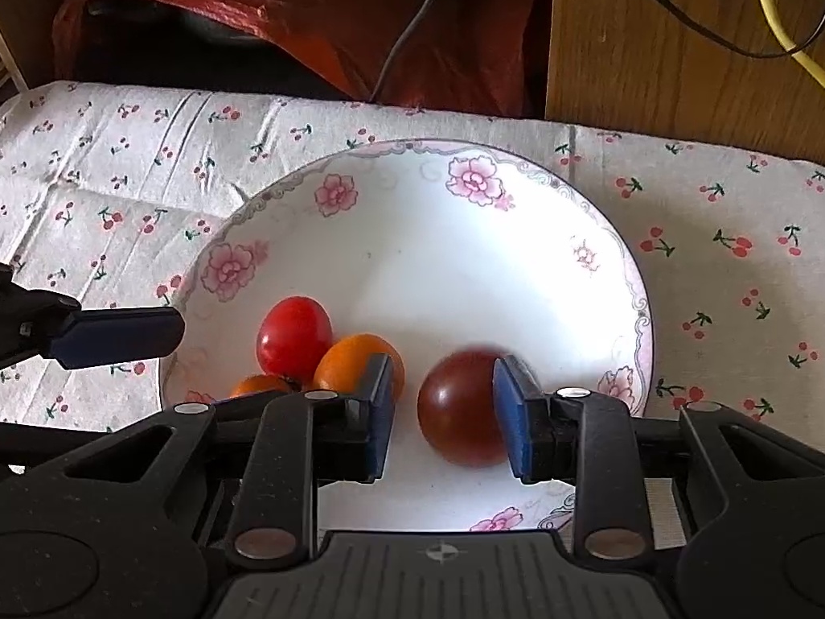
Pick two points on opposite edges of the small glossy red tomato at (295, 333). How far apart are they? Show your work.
True size: about 3.1 cm
Edges: (285, 376), (304, 297)
Apparent size = sqrt((304 - 285)^2 + (376 - 297)^2) = 81 px
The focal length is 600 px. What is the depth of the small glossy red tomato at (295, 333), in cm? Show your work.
Distance from the camera = focal length * true size / apparent size = 600 * 3.1 / 81 = 23.0 cm
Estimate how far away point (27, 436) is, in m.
0.095
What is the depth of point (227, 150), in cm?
30.8
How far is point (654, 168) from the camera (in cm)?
27.1
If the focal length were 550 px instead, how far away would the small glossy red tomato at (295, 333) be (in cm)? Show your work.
Distance from the camera = focal length * true size / apparent size = 550 * 3.1 / 81 = 21.0 cm
